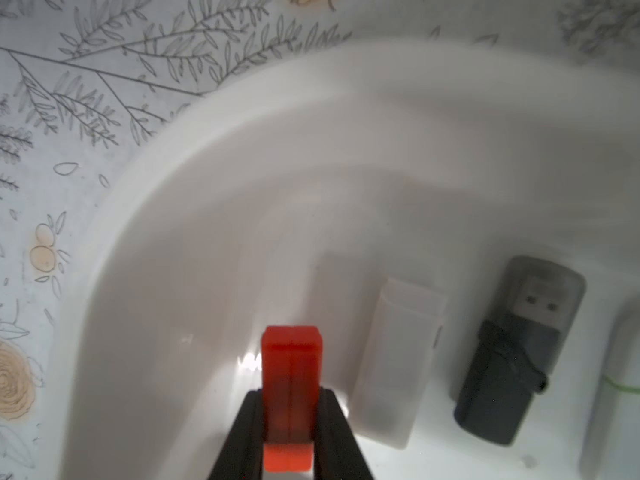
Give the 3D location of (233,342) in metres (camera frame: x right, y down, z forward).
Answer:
(-0.034, 0.037, 0.110)

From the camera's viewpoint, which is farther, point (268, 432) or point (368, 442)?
point (368, 442)

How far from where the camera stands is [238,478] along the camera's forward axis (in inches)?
2.31

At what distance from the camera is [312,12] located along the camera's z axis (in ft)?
0.311

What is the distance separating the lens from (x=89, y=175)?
108mm

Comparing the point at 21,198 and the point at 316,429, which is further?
the point at 21,198

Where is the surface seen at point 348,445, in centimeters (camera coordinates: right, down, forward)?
(0.6, 4.6, 7.0)

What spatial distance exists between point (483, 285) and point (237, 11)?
0.118m

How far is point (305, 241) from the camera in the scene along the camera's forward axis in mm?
102

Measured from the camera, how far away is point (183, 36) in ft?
0.324

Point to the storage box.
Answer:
(194,184)

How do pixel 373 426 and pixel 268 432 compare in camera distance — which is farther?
pixel 373 426

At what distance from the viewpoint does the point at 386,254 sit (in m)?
0.100

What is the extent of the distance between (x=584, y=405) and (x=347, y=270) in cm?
8.5

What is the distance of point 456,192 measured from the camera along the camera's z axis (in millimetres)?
97

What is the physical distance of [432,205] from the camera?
9.7cm

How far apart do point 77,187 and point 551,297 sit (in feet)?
0.562

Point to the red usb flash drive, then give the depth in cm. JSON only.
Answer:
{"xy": [289, 384], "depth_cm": 8.4}

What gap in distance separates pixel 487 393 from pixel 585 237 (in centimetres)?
5.3
